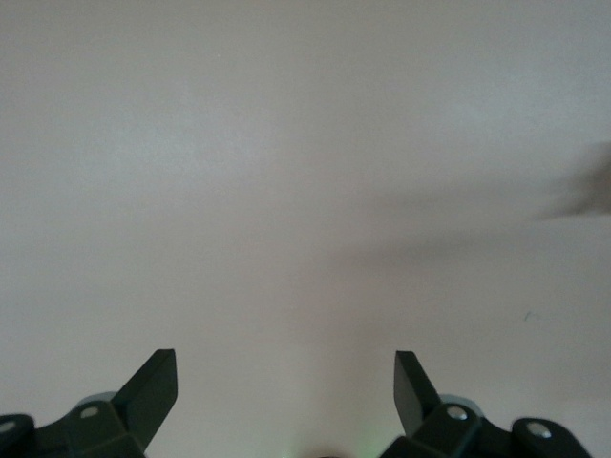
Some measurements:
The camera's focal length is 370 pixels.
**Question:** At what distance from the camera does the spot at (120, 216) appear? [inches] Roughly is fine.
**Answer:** It's about 24 inches away.

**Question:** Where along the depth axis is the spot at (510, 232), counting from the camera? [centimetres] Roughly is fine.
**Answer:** It's 62 centimetres away.

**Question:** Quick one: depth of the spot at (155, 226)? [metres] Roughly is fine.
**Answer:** Roughly 0.62 metres from the viewpoint.

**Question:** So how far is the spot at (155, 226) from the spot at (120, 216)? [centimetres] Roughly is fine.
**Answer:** 6 centimetres or so.

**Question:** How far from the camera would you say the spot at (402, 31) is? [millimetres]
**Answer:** Roughly 567 millimetres.

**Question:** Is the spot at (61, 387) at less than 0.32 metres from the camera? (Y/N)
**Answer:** N.

